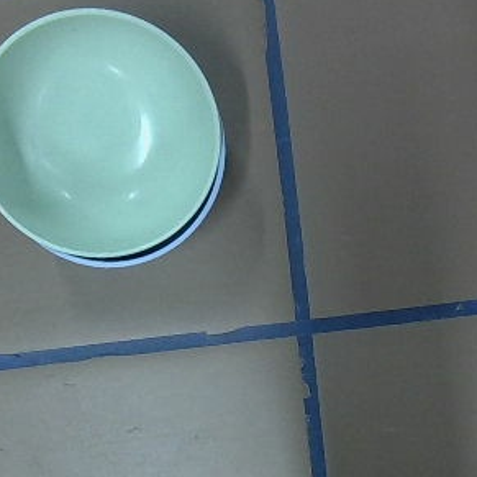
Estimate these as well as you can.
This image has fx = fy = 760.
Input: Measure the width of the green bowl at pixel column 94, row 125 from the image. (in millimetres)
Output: I'd estimate 144 mm.
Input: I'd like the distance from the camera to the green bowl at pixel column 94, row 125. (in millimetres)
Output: Estimated at 476 mm.
